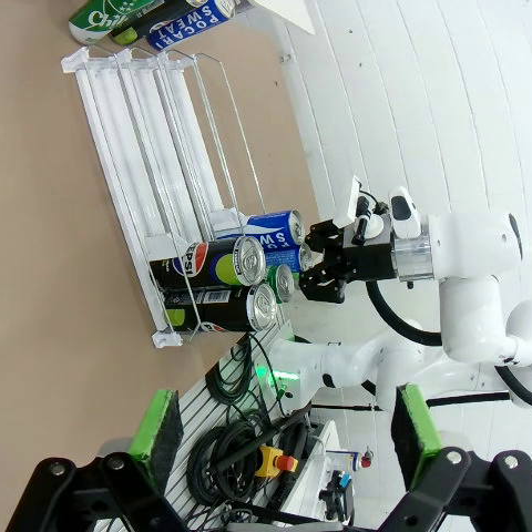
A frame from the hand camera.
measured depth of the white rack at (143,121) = 51cm
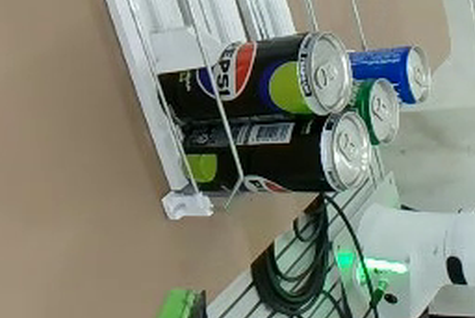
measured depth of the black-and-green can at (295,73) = 42cm
